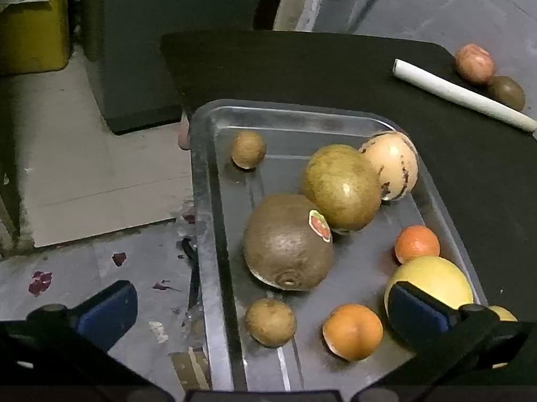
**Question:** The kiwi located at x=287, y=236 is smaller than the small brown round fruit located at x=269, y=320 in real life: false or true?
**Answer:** false

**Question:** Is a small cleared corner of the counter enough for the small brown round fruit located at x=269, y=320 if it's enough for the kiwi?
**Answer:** yes

